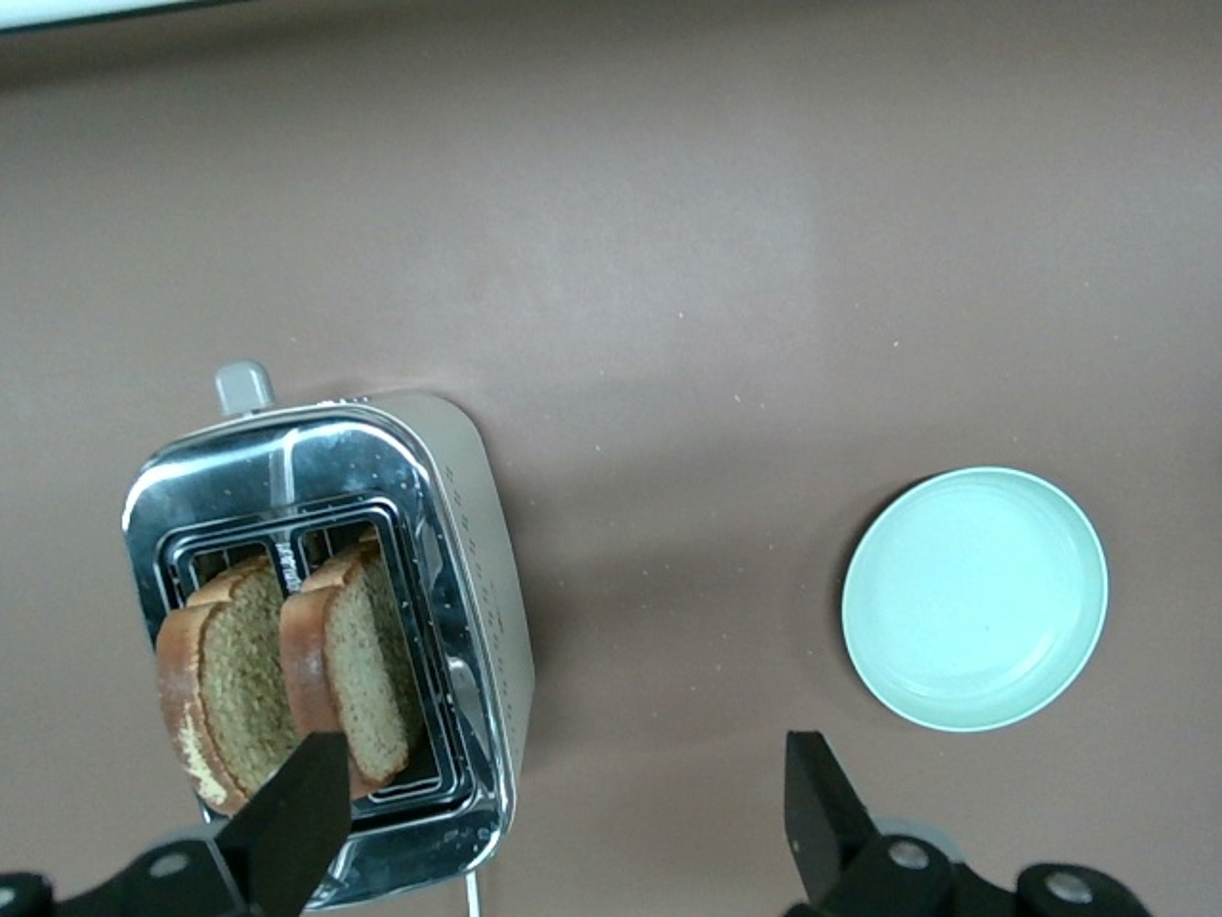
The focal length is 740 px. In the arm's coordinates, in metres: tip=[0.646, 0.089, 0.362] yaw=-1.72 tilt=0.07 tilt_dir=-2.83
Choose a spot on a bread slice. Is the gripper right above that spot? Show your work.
Bread slice: at (346, 663)
Spot straight below the gripper: (586, 474)
Error right in the image ≈ -0.105 m
Error up in the image ≈ -0.047 m
Image right, in the arm's axes = (cos(yaw), sin(yaw)) = (cos(-1.72), sin(-1.72)) = (-0.149, -0.989)
Image up, in the arm's axes = (-sin(yaw), cos(yaw)) = (0.989, -0.149)
Move = error right × image right + error up × image up = -0.105 × (-0.149, -0.989) + (-0.047) × (0.989, -0.149) = (-0.031, 0.111) m
Goal = tip + move = (0.646, 0.089) + (-0.031, 0.111) = (0.615, 0.200) m
Length of the move = √((-0.031)² + 0.111²) = 0.115 m
Lined up (within 0.02 m)? 0.115 ≥ 0.02, so no
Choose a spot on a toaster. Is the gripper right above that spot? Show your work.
Toaster: at (291, 486)
Spot straight below the gripper: (586, 474)
Error right in the image ≈ -0.133 m
Error up in the image ≈ 0.030 m
Image right, in the arm's axes = (cos(yaw), sin(yaw)) = (cos(-1.72), sin(-1.72)) = (-0.149, -0.989)
Image up, in the arm's axes = (-sin(yaw), cos(yaw)) = (0.989, -0.149)
Move = error right × image right + error up × image up = -0.133 × (-0.149, -0.989) + 0.030 × (0.989, -0.149) = (0.049, 0.127) m
Goal = tip + move = (0.646, 0.089) + (0.049, 0.127) = (0.695, 0.216) m
Length of the move = √(0.049² + 0.127²) = 0.136 m
Lined up (within 0.02 m)? 0.136 ≥ 0.02, so no
